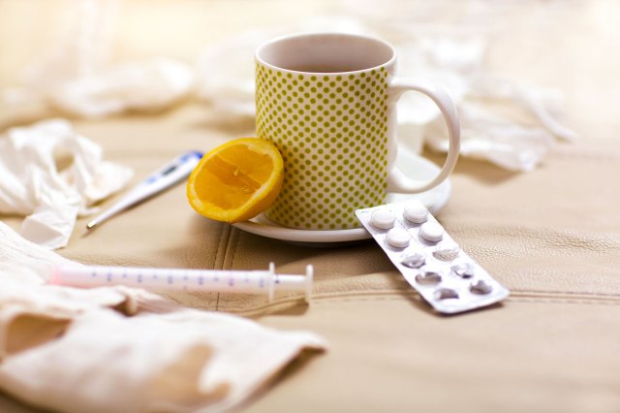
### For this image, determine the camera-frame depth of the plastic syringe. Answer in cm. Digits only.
54.2

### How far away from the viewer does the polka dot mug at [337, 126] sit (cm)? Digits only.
57.7

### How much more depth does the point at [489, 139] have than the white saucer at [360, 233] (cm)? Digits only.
15.5

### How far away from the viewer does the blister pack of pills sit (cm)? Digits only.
55.8

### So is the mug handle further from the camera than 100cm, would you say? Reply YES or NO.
NO

